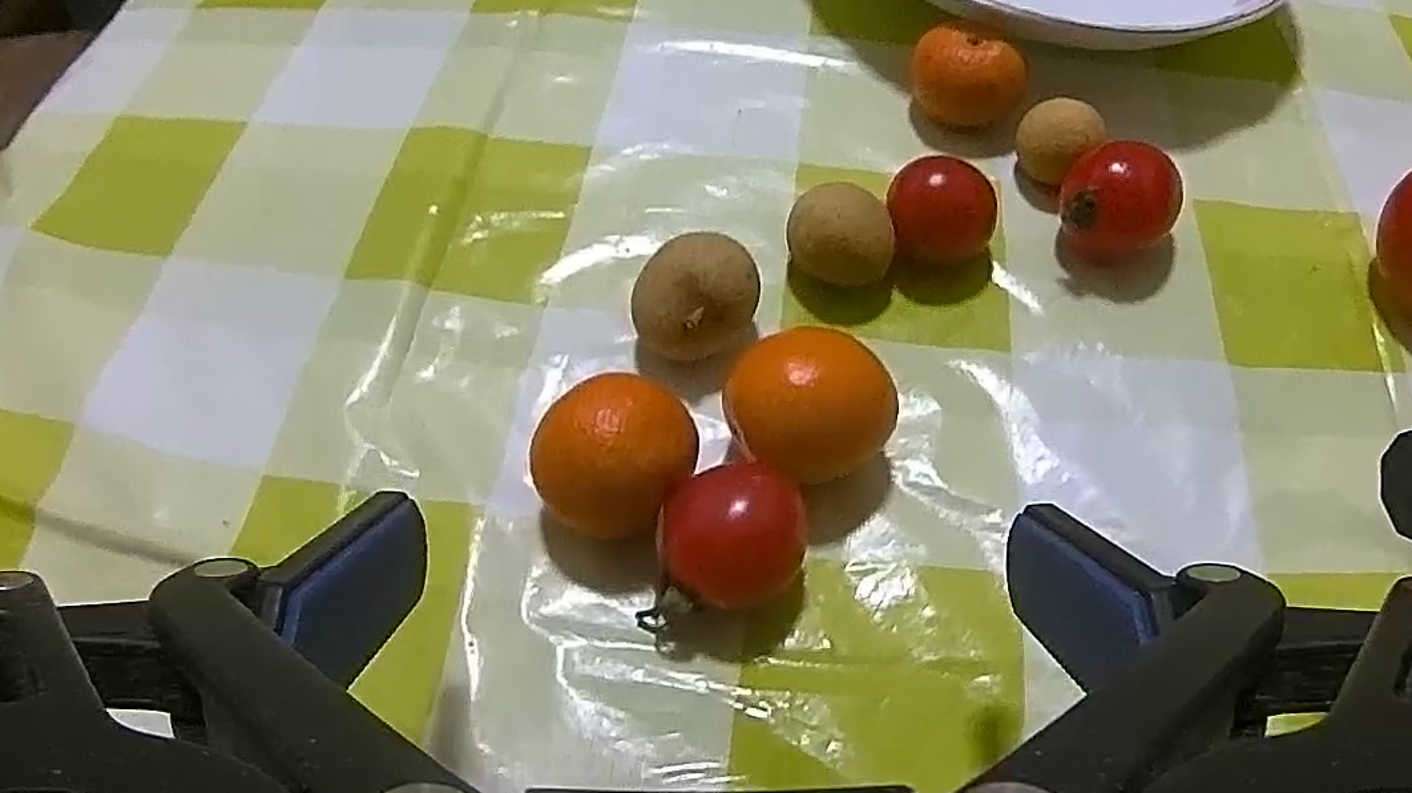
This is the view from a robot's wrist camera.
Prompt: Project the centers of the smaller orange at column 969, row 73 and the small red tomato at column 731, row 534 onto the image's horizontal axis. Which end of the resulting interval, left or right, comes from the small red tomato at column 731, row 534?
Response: left

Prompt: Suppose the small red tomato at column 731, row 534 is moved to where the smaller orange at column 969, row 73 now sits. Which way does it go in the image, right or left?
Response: right

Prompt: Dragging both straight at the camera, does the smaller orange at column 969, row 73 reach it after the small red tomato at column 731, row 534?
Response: yes

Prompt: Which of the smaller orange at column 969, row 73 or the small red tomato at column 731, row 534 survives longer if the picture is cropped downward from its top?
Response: the small red tomato

